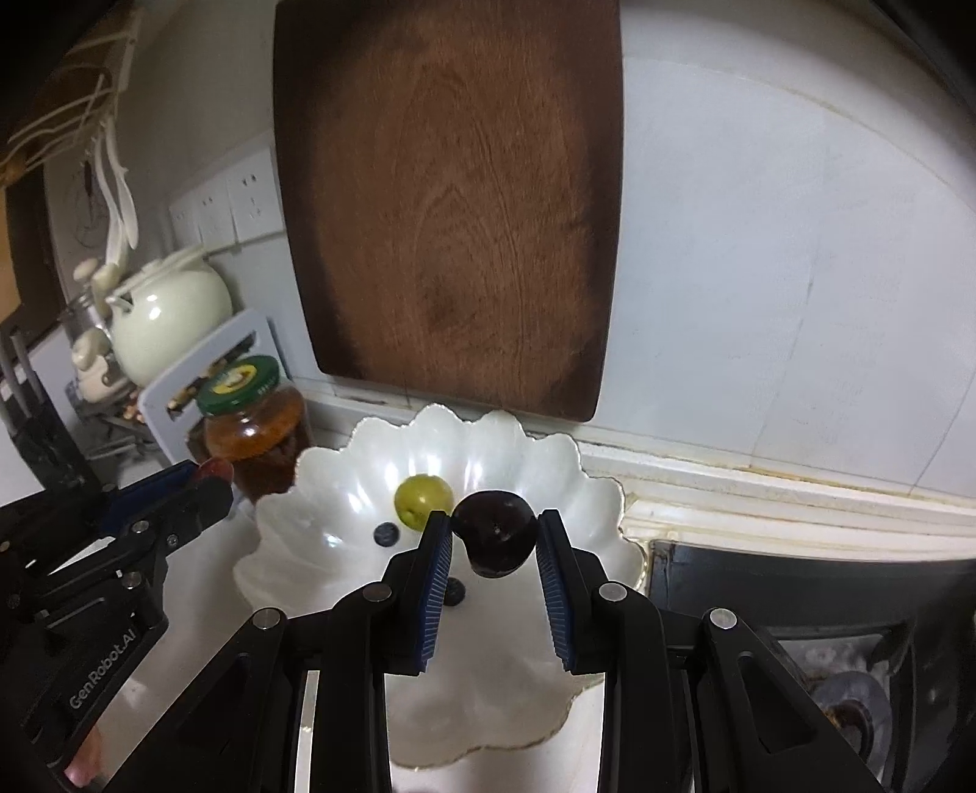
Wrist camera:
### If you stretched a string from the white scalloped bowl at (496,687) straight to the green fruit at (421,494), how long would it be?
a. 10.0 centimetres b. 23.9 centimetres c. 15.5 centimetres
c

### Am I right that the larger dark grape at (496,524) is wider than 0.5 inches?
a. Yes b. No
a

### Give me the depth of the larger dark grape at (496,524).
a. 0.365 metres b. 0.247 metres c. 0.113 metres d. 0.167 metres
c

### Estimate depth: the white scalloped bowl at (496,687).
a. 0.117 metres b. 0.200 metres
b

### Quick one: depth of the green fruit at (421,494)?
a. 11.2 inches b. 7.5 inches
a

